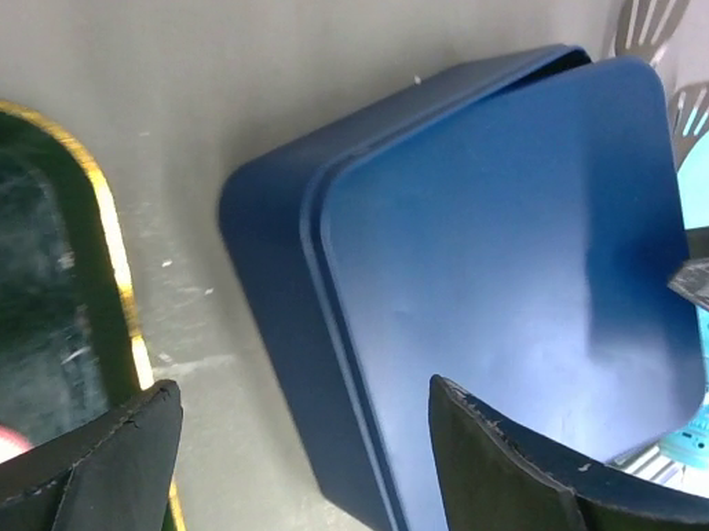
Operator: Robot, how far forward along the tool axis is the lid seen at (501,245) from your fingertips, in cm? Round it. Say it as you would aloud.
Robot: Seven centimetres.
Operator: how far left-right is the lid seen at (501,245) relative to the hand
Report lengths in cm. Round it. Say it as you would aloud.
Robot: Eight centimetres to the right.
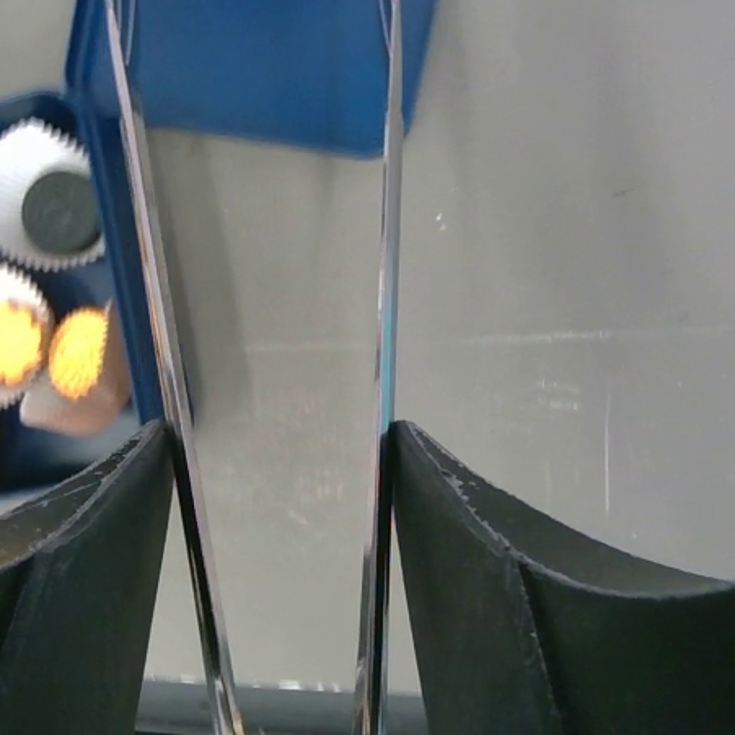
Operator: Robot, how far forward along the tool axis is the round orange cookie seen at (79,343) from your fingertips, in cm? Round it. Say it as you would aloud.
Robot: Thirteen centimetres.
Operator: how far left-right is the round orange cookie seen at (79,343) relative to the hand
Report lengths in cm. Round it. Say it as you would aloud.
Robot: Eleven centimetres to the left.
